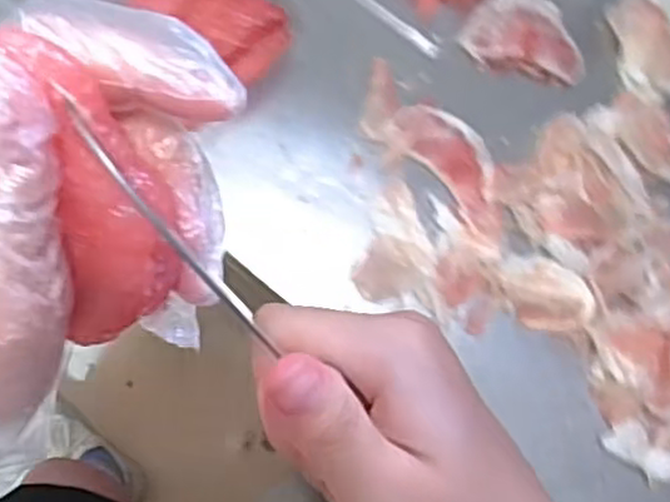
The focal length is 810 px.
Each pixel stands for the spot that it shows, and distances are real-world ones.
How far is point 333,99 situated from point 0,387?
455 mm

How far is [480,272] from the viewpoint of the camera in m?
0.610

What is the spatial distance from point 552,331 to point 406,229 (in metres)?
0.133

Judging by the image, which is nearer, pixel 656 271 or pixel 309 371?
pixel 309 371

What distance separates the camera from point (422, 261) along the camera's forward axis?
23.82 inches

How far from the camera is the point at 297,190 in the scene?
0.619 metres

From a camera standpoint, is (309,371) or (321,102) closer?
(309,371)

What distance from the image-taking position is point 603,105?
2.130ft

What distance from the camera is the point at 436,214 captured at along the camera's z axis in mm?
617

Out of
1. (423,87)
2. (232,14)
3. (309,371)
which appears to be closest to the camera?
(309,371)

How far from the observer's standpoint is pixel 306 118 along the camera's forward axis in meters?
0.616

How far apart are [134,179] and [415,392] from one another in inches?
3.99

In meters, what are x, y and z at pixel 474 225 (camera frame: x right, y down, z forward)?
(0.104, -0.018, 0.612)

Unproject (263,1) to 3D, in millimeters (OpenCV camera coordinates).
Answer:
(-53, -182, 602)

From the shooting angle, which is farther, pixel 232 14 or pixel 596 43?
pixel 596 43

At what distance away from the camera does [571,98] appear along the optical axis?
2.138ft

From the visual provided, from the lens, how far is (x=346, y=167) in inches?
24.28

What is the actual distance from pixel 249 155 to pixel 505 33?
0.219m

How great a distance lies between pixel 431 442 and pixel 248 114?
42.7cm

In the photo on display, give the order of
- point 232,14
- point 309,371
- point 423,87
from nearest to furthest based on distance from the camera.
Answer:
point 309,371
point 232,14
point 423,87

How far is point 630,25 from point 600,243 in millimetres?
185

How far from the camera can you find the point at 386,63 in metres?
0.621

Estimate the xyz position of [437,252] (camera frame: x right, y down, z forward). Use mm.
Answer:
(76, 1, 609)
